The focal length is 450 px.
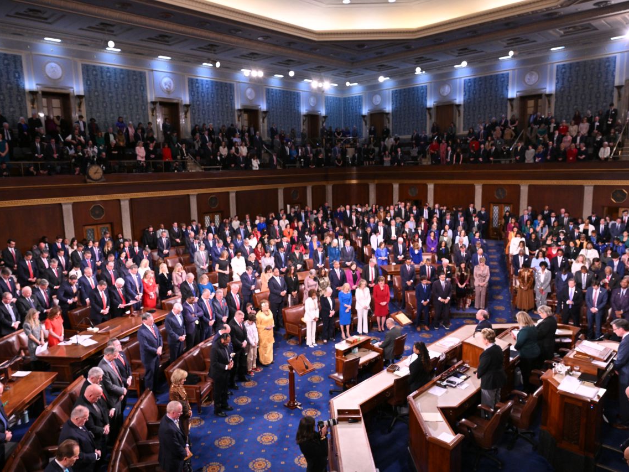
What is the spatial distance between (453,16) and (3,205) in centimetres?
1847

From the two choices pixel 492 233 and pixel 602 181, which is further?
pixel 492 233

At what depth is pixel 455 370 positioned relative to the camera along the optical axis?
298 inches

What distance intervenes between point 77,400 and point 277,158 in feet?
59.5

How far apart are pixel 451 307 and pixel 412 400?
22.1 ft

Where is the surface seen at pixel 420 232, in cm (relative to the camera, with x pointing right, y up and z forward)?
(392, 14, 1691)

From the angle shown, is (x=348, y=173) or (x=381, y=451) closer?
(x=381, y=451)

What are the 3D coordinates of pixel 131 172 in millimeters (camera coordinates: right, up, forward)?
(-7021, 2416, 17269)

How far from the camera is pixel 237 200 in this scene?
20.9m

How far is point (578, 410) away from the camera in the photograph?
6.06 meters

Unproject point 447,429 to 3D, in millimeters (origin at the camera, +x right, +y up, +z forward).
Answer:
(1701, -2483, 5839)

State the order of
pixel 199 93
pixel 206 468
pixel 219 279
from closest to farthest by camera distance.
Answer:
pixel 206 468, pixel 219 279, pixel 199 93

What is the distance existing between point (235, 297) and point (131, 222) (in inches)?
368

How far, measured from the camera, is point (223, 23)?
1693cm

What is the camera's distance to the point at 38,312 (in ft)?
25.5

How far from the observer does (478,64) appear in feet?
78.0

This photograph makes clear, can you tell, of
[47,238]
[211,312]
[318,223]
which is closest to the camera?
[211,312]

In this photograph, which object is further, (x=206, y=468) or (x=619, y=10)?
(x=619, y=10)

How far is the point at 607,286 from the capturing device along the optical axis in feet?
34.5

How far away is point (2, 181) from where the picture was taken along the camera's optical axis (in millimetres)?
13791

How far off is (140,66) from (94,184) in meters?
7.18

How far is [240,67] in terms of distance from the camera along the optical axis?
921 inches

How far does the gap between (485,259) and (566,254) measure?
2.15 metres
